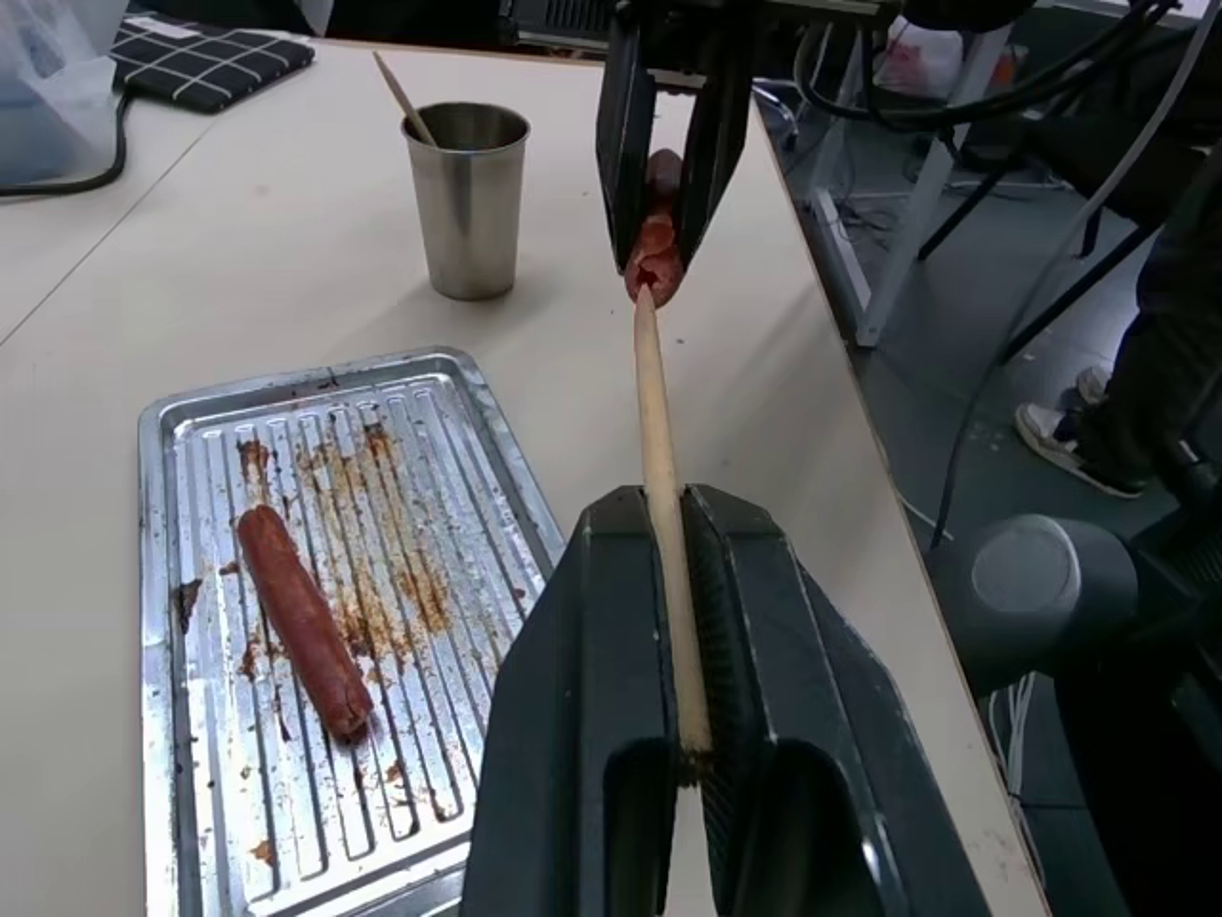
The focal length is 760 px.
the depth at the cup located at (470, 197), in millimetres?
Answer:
I'd say 384mm.
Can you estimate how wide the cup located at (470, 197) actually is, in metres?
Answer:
Around 0.052m across.
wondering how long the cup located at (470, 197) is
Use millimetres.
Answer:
It comes to about 101mm.
